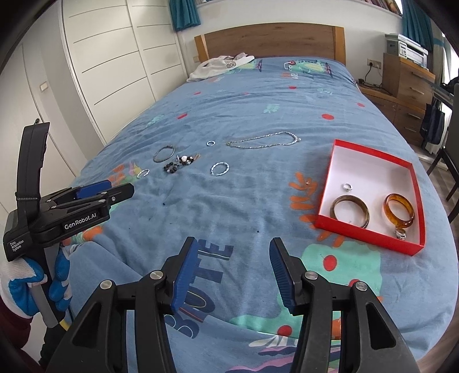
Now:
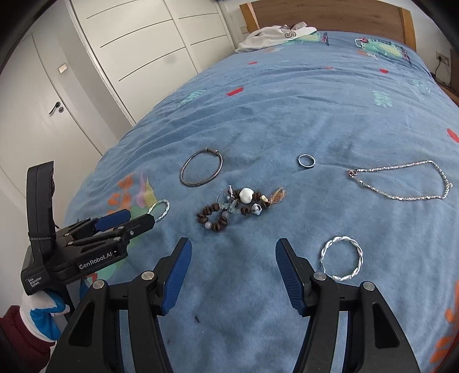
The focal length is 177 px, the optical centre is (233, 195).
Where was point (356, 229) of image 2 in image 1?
[226, 159]
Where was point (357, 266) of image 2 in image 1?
[226, 170]
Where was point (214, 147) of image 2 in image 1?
[170, 144]
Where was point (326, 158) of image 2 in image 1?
[220, 141]
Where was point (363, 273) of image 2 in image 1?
[228, 171]
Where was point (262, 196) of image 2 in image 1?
[190, 157]
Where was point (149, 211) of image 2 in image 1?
[137, 176]
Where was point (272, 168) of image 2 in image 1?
[195, 148]
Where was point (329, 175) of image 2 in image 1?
[219, 146]
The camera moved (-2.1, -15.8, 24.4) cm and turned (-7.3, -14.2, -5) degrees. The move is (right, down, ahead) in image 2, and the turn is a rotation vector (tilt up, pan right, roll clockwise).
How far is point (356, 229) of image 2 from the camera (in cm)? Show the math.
Same point in image 1: (226, 159)
Lens distortion: too large to triangulate
Estimated depth ≈ 12.9 cm
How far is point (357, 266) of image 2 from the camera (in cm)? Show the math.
Same point in image 1: (226, 170)
Lens distortion: too large to triangulate
Estimated depth ≈ 11.2 cm
